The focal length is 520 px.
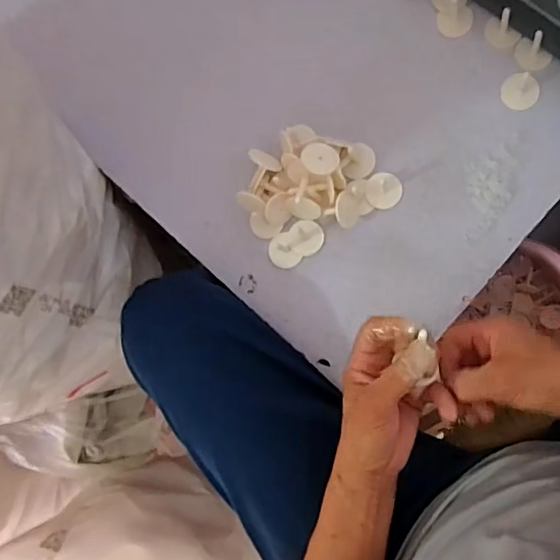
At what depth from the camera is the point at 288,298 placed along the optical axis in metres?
0.519

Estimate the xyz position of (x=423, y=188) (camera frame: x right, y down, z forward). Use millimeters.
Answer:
(141, -88, 476)

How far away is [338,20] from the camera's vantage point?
525mm

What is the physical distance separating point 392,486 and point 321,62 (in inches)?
16.19

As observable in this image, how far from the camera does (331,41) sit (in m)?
0.527

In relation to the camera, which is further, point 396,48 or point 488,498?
point 396,48

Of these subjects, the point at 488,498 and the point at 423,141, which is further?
the point at 423,141

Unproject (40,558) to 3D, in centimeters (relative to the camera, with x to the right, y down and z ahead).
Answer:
(-27.0, 32.6, 68.6)

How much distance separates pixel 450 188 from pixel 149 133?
31.8cm

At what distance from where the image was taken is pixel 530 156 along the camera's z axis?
0.445 m

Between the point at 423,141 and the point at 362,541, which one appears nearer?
the point at 362,541

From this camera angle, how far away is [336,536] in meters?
0.381

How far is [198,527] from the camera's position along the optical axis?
2.278 feet

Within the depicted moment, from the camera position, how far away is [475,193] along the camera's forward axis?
459 mm

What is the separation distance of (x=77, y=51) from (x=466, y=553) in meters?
0.590

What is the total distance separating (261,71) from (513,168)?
279 mm

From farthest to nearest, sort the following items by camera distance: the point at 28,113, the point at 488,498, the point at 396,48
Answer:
the point at 396,48 → the point at 28,113 → the point at 488,498

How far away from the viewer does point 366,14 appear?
20.25 inches

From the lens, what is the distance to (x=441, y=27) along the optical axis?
47.7cm

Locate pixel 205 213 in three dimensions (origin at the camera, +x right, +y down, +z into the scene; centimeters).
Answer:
(-6.9, -6.9, 55.1)

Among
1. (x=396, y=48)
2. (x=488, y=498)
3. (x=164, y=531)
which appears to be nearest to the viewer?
(x=488, y=498)

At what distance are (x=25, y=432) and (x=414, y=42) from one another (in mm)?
663

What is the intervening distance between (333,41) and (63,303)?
1.211 feet
